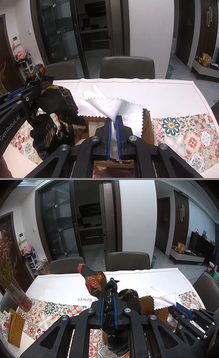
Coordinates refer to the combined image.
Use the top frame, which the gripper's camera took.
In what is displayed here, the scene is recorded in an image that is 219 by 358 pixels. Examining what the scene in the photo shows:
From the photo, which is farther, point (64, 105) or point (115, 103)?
point (64, 105)

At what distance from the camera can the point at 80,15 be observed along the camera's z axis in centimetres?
278.1

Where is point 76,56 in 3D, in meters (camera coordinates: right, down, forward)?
(-0.582, -0.572, 1.618)

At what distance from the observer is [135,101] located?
1.597 ft

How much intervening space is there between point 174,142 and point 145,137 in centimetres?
17.3

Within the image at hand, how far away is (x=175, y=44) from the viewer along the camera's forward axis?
270.5 centimetres

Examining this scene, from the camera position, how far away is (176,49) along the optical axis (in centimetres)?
269.3

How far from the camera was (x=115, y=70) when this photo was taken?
669 mm

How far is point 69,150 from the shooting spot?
0.06 m

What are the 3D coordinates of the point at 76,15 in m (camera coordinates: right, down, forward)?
(-0.490, -1.075, 1.114)

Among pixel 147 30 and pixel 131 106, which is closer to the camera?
pixel 131 106

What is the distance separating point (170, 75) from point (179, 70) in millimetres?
813

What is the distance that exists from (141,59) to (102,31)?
9.230ft

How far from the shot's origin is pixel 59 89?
14.3 centimetres

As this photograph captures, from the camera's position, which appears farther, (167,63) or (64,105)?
(167,63)

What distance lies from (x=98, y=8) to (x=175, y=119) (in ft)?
11.91

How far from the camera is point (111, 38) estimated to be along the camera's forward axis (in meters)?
1.45
